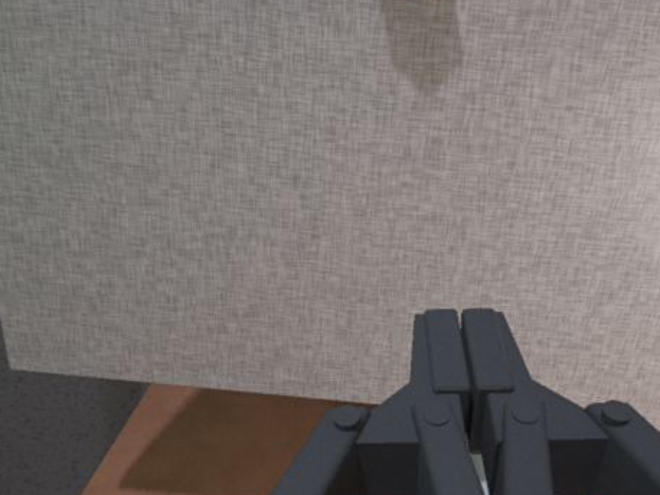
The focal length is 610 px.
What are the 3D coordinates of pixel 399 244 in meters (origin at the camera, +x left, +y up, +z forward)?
(-0.047, 0.002, 0.404)

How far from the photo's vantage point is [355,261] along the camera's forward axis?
41.2cm

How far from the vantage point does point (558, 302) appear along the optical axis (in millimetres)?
407

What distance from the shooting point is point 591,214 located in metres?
0.382

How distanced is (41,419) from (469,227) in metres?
1.488

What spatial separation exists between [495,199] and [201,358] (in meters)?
0.239

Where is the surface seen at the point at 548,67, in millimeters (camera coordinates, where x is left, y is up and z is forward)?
(-127, 104, 353)

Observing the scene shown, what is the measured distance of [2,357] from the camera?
1498 millimetres

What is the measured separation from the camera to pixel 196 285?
0.431 metres

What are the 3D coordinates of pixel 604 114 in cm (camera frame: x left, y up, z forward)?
(-16.4, 7.9, 35.9)

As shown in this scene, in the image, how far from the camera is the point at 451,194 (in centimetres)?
38.7

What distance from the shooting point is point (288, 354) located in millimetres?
445

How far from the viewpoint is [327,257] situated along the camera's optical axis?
41.2 centimetres

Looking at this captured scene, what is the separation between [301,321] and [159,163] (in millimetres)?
141

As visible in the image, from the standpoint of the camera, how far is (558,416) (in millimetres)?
101
